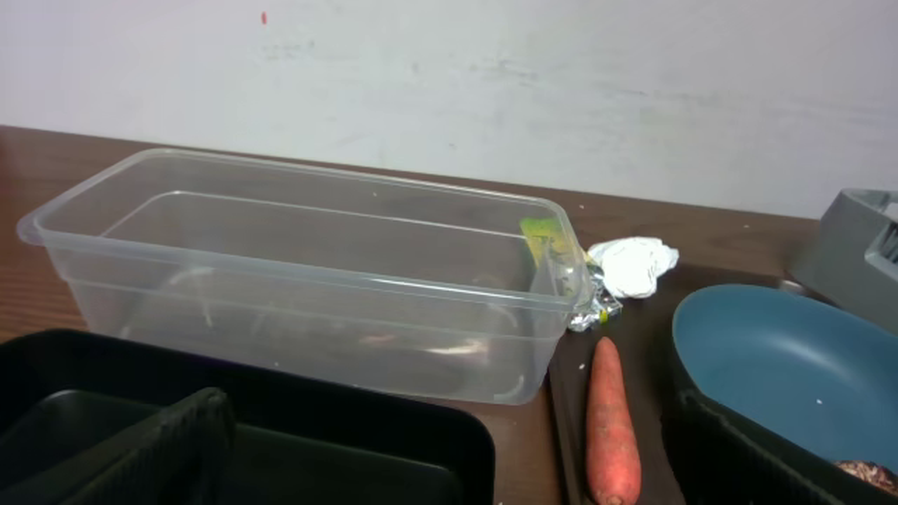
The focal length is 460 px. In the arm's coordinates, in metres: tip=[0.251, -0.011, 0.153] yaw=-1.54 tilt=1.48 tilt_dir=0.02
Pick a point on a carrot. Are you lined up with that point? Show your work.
Carrot: pixel (612, 455)
Where the gripper would land, going straight down: below the picture
Gap right in the picture ≈ 0.108 m
Gap up in the picture ≈ 0.090 m
Picture right, in the arm's axes = (cos(yaw), sin(yaw)) = (cos(-1.54), sin(-1.54)) = (0.031, -1.000)
Picture up, in the arm's axes = (-sin(yaw), cos(yaw)) = (1.000, 0.031)
Move = gap right · picture right + gap up · picture up = 0.108 · (0.031, -1.000) + 0.090 · (1.000, 0.031) = (0.093, -0.105) m
New position = tip + move = (0.251, -0.011) + (0.093, -0.105) = (0.344, -0.116) m
Length of the move = √(0.093² + (-0.105)²) = 0.140 m
Lined up (within 0.02 m)? 0.140 ≥ 0.02, so no
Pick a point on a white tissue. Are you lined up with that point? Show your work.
White tissue: pixel (637, 258)
Where the gripper would land, going straight down: below the picture
Gap right in the picture ≈ 0.200 m
Gap up in the picture ≈ 0.307 m
Picture right, in the arm's axes = (cos(yaw), sin(yaw)) = (cos(-1.54), sin(-1.54)) = (0.031, -1.000)
Picture up, in the arm's axes = (-sin(yaw), cos(yaw)) = (1.000, 0.031)
Move = gap right · picture right + gap up · picture up = 0.200 · (0.031, -1.000) + 0.307 · (1.000, 0.031) = (0.313, -0.190) m
New position = tip + move = (0.251, -0.011) + (0.313, -0.190) = (0.564, -0.201) m
Length of the move = √(0.313² + (-0.190)²) = 0.366 m
Lined up (within 0.02 m)? 0.366 ≥ 0.02, so no
